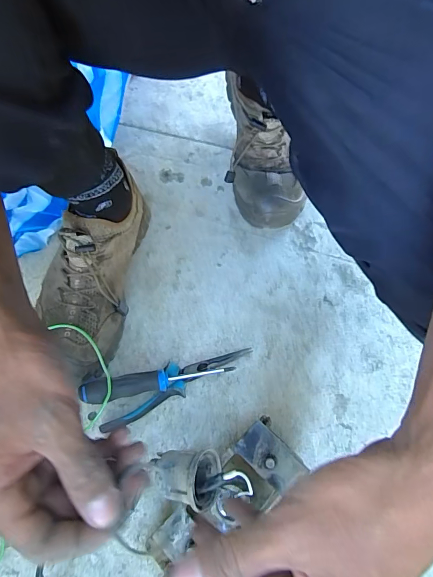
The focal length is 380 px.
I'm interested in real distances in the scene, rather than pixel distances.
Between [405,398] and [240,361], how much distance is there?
0.663 ft

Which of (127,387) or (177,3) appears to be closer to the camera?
(177,3)

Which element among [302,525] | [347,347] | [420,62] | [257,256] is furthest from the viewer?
[257,256]

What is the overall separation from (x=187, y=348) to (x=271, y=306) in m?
0.127

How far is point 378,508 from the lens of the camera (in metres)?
0.166

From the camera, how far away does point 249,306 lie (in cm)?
51.0

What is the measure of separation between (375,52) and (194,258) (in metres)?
0.324

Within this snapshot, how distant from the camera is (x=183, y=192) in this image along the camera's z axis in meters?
0.554

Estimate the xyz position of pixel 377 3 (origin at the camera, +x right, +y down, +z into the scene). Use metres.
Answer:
(0.107, -0.189, 0.265)

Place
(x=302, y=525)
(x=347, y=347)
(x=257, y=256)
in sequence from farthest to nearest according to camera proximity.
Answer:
1. (x=257, y=256)
2. (x=347, y=347)
3. (x=302, y=525)

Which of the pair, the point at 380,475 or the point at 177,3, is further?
the point at 177,3

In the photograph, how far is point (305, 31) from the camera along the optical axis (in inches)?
11.02

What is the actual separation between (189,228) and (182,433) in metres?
0.281

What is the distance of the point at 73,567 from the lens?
36.1 cm

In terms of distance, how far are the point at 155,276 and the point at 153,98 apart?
0.345 m

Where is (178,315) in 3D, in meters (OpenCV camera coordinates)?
(-0.051, 0.037, 0.495)

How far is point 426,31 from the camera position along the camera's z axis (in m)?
0.267

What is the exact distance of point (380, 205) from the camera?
276mm

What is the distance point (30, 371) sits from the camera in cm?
20.7

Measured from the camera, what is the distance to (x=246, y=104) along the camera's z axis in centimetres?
52.3

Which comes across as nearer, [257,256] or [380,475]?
[380,475]

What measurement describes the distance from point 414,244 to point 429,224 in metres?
0.015

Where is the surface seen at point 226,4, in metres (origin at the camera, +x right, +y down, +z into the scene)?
(0.007, -0.218, 0.303)
